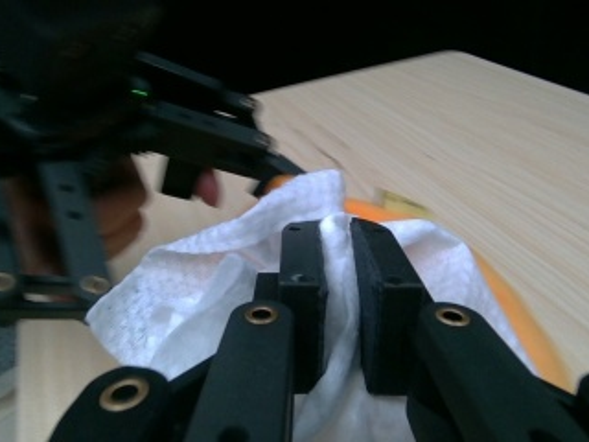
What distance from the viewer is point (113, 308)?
9.3 centimetres

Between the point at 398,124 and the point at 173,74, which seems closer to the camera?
the point at 173,74

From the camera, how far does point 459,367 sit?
55mm

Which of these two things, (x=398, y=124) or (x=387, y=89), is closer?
(x=398, y=124)

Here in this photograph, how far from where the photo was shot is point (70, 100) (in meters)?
0.143

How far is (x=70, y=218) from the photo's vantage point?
12.5 centimetres

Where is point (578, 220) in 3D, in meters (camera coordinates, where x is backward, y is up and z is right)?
(-0.298, 0.001, 0.212)

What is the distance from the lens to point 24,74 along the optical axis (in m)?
0.122

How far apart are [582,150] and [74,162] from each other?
1.389 ft

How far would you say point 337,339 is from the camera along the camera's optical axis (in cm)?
8.2

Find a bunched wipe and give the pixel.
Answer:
[207, 267]

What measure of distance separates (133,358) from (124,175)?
109 mm

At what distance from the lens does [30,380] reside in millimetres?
213

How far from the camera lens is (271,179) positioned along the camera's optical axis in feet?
0.570

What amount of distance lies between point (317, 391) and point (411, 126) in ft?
1.286

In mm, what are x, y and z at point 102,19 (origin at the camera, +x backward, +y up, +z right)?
(-126, 64, -61)

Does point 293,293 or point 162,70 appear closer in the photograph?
point 293,293

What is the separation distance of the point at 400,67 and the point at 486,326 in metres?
0.566
